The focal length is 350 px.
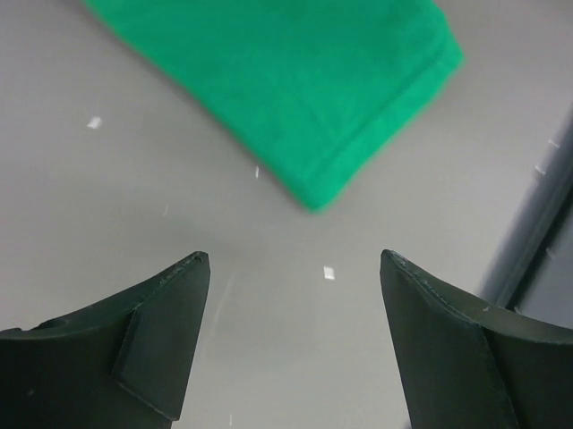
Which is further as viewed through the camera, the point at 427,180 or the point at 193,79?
the point at 427,180

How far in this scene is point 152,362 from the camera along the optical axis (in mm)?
92

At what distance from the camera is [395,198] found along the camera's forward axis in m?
0.248

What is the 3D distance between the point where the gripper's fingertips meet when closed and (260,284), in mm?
109

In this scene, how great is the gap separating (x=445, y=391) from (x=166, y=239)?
7.78 inches

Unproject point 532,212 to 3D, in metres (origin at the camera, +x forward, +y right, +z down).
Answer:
(0.263, 0.183, -0.002)

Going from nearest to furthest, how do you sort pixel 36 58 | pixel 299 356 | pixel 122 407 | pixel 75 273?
pixel 122 407
pixel 36 58
pixel 75 273
pixel 299 356

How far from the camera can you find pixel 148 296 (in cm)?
9.5

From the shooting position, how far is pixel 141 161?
22.5 cm

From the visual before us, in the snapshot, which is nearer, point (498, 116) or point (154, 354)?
point (154, 354)

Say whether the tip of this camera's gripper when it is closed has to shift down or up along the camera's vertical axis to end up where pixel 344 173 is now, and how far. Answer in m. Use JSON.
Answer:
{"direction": "up", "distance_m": 0.047}

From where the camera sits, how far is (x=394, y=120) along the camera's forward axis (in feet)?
0.766

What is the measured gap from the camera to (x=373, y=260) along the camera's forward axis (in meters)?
0.257

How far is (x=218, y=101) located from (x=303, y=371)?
20.7 cm

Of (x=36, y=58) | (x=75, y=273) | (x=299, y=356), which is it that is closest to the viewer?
(x=36, y=58)

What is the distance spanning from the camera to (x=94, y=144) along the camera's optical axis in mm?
220

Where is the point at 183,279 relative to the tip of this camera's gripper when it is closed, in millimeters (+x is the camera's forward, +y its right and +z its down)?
(-33, -36, 2)

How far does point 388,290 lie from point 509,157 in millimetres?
181

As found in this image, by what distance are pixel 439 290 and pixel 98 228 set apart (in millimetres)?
216

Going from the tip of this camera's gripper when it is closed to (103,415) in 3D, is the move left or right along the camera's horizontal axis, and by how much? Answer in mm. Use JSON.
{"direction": "left", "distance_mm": 41}

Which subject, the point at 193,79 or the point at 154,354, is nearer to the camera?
the point at 154,354

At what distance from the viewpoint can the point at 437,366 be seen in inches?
3.49

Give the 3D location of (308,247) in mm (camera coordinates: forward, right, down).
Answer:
(249, 12, 23)

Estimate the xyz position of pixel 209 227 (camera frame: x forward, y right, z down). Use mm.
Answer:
(238, -55, 8)

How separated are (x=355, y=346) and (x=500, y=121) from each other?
197 millimetres

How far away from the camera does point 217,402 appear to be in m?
0.269

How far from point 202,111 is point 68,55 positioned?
84mm
